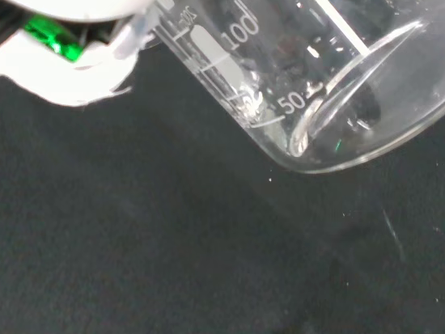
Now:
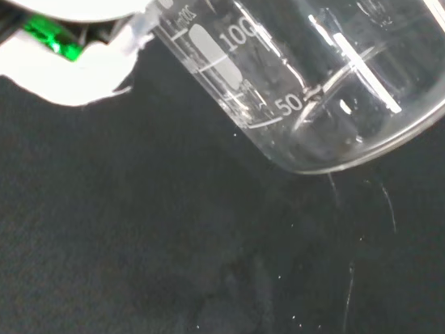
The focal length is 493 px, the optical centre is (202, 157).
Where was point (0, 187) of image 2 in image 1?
[21, 246]
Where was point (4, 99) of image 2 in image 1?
[28, 156]
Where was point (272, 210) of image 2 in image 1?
[322, 268]
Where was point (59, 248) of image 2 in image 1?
[80, 314]
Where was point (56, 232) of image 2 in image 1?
[77, 296]
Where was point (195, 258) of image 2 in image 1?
[233, 327]
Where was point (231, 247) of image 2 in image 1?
[276, 314]
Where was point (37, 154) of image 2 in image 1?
[59, 210]
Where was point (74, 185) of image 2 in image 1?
[96, 243]
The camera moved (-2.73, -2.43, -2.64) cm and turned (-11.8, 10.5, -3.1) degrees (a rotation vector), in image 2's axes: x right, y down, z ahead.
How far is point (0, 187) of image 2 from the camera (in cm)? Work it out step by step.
Same point in image 1: (21, 246)
Lens distortion: small
Without the rotation = (21, 246) rotated by (11.8, -10.5, 3.1) degrees = (-89, 133)
Parallax in x = -89 - 0 = -89 px
Pixels from centre = -89 - 202 = -291 px
Depth = (focal length × move right - pixels from centre × move ahead) / parallax = (493 × (-2.73) - (-291) × (-2.64)) / (-89) = (-1345.89 - 768.24) / (-89) = -2114.13 / (-89) = 23.8 cm
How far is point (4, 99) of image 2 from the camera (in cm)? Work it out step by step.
Same point in image 1: (28, 156)
Lens distortion: small
Without the rotation = (28, 156) rotated by (11.8, -10.5, 3.1) degrees = (-85, 35)
Parallax in x = -85 - 4 = -89 px
Pixels from centre = -85 - 202 = -287 px
Depth = (focal length × move right - pixels from centre × move ahead) / parallax = (493 × (-2.73) - (-287) × (-2.64)) / (-89) = (-1345.89 - 757.68) / (-89) = -2103.57 / (-89) = 23.6 cm
